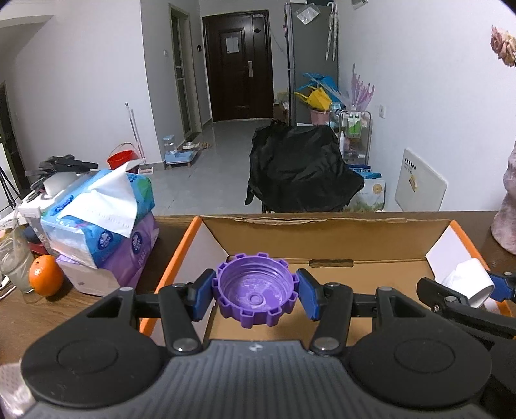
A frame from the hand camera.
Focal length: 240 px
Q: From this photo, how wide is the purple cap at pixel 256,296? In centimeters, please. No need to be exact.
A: 5 cm or so.
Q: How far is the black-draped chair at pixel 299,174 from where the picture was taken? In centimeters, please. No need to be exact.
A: I'd estimate 129 cm.
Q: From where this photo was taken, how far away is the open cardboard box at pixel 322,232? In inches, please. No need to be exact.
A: Close to 11 in.
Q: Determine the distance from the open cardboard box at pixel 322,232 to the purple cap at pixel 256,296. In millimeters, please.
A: Best guess: 150 mm.
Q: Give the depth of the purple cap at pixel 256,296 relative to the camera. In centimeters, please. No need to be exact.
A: Approximately 14 cm.
